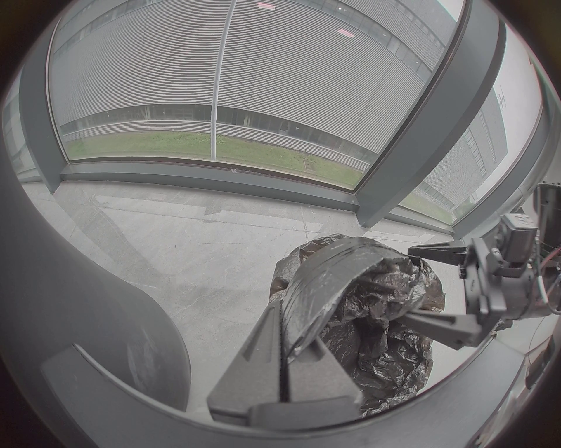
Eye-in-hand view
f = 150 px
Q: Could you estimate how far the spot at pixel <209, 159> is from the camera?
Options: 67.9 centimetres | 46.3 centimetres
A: 46.3 centimetres
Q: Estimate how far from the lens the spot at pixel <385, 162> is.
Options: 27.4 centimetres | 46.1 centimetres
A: 46.1 centimetres
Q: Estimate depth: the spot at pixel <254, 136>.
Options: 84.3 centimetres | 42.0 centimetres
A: 42.0 centimetres
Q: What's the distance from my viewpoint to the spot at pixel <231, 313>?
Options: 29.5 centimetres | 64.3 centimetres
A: 29.5 centimetres
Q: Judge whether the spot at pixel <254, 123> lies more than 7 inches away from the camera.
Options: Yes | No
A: Yes
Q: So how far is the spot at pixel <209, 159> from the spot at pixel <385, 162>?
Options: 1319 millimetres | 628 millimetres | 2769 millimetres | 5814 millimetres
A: 628 millimetres
